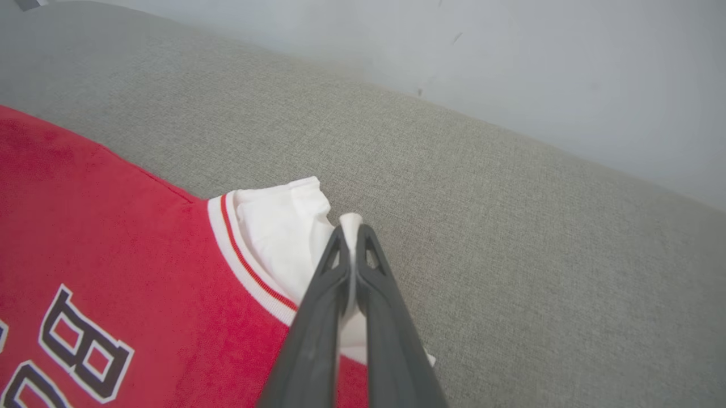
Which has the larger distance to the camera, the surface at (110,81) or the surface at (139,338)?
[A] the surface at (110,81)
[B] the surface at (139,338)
A
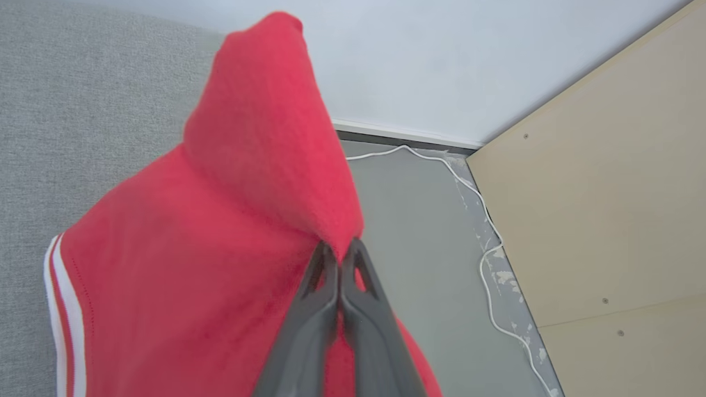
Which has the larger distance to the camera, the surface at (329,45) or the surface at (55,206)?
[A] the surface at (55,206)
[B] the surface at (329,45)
B
